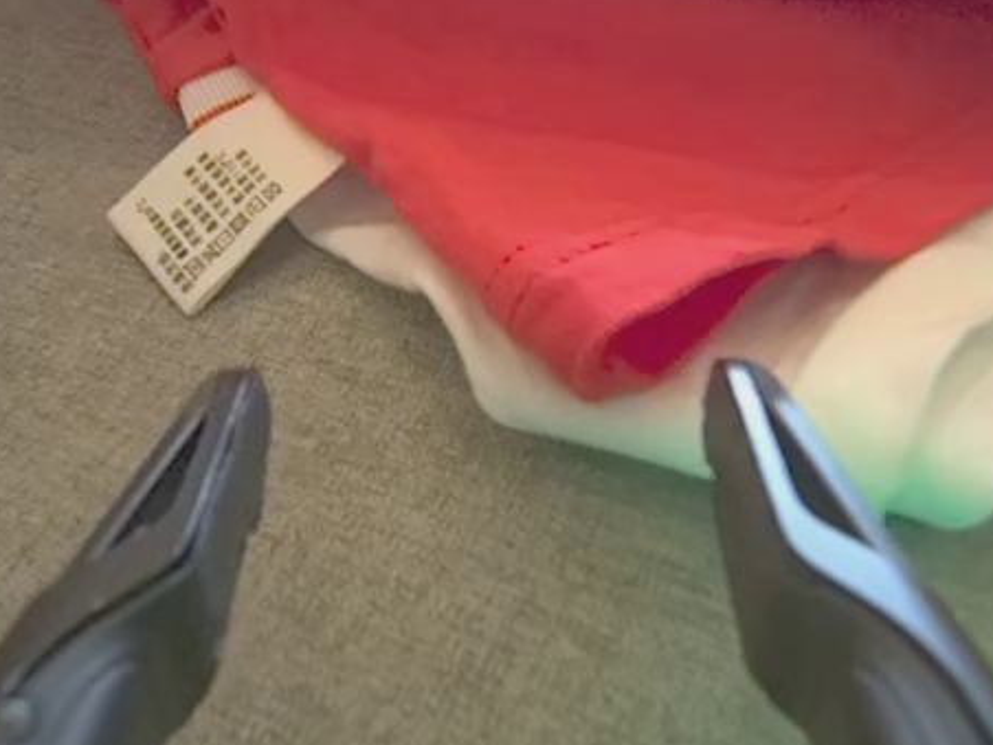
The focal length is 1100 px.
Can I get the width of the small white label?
3.3cm.
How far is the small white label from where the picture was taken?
17.3cm.
